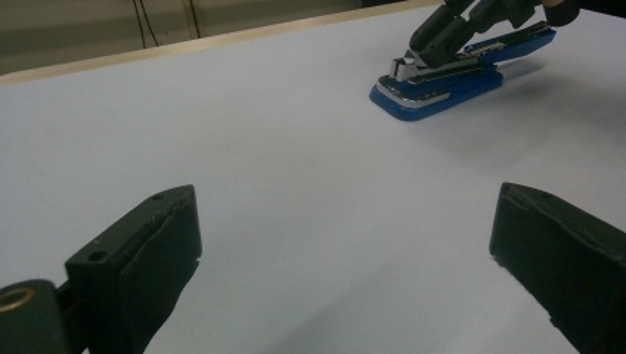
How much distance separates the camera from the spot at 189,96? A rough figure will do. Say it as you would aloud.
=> Two hundred ninety-nine millimetres
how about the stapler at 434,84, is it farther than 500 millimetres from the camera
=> No
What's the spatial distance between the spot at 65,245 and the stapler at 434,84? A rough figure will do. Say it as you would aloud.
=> Two hundred ninety-one millimetres
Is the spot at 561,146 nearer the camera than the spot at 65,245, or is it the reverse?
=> The spot at 65,245
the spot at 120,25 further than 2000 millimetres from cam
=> No
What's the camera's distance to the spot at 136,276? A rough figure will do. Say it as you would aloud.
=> Sixty-six millimetres
